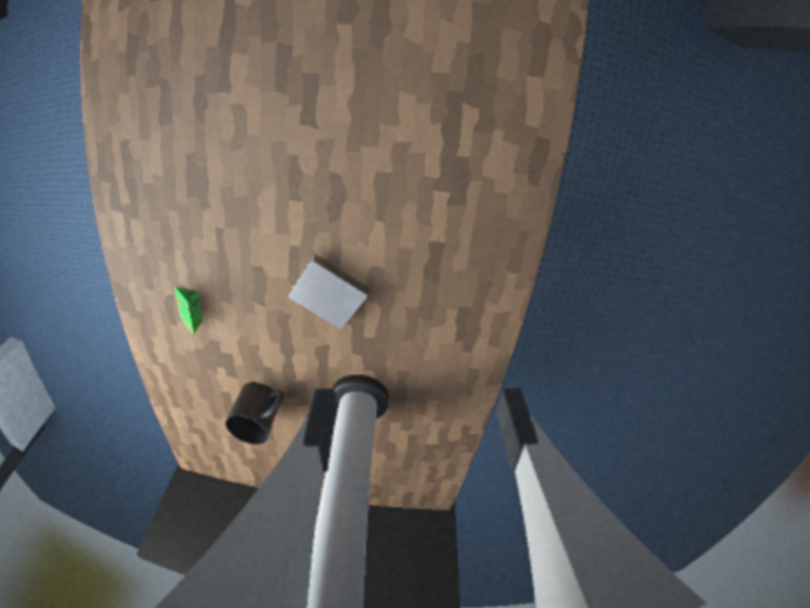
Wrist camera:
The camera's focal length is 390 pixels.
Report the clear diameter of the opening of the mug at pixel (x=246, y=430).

~6.9cm

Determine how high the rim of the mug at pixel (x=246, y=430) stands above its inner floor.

~6.8cm

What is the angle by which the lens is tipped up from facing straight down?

~32 deg

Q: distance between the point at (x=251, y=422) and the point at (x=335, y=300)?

~29.1cm

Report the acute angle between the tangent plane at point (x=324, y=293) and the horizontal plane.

~0 deg

